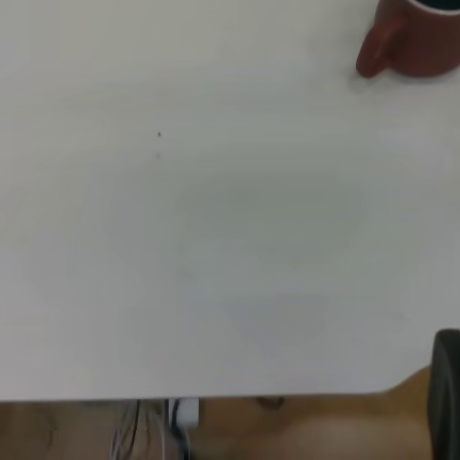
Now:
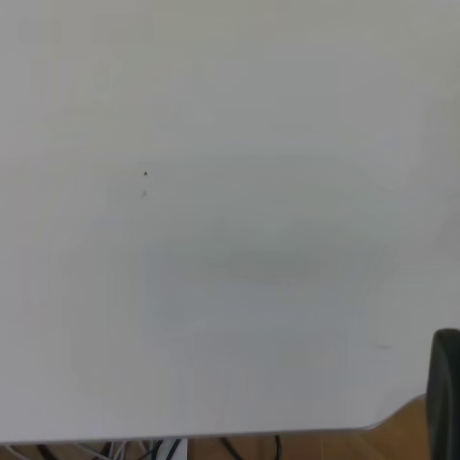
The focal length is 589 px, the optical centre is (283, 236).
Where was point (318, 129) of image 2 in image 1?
[337, 84]
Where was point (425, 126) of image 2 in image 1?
[450, 81]
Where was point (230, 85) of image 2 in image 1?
[244, 33]
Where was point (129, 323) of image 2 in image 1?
[144, 286]
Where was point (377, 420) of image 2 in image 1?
[389, 387]
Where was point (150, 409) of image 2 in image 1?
[166, 371]
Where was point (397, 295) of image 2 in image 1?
[414, 262]
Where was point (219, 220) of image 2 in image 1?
[233, 181]
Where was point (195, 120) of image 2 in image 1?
[208, 72]
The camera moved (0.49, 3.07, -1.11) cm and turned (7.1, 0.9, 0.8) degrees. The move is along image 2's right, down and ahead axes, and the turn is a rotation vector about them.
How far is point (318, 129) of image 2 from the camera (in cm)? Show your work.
Match in image 1: (337, 84)
Lens distortion: small
Corrected for the turn = (337, 84) rotated by (-7.1, -0.9, -0.8) degrees = (325, 159)
Shift in y = 159 - 129 = 30 px
Pixels from centre = 159 - 236 = -77 px
Depth = (focal length · move down - pixels from centre · move ahead) / shift = (589 · 3.07 - (-77) · (-1.11)) / 30 = (1808.23 - 85.47) / 30 = 1722.76 / 30 = 57.4 cm
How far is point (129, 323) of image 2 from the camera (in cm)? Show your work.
Match in image 1: (144, 286)
Lens distortion: small
Corrected for the turn = (144, 286) rotated by (-7.1, -0.9, -0.8) degrees = (133, 363)
Shift in y = 363 - 323 = 40 px
Pixels from centre = 363 - 236 = 127 px
Depth = (focal length · move down - pixels from centre · move ahead) / shift = (589 · 3.07 - 127 · (-1.11)) / 40 = (1808.23 - (-140.97)) / 40 = 1949.2 / 40 = 48.7 cm
